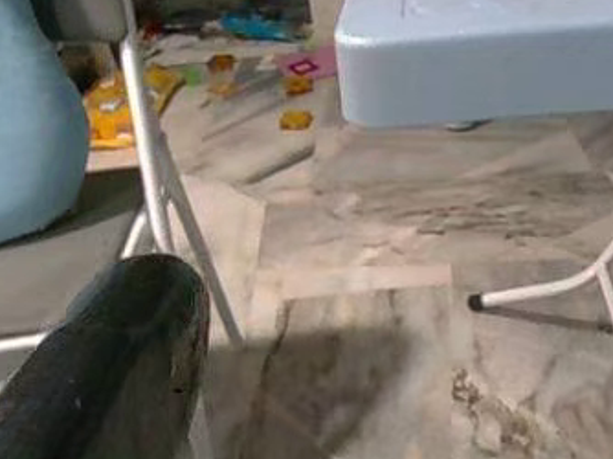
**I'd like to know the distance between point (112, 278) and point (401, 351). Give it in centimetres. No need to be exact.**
Roughly 115 centimetres in a straight line.

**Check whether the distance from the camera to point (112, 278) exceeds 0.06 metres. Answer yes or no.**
Yes

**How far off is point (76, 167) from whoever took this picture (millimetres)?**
Roughly 888 millimetres.

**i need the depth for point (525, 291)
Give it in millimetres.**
Depth: 1200 millimetres.

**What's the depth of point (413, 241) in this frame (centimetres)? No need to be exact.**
Close to 145 centimetres.

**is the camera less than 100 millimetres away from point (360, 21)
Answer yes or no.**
No

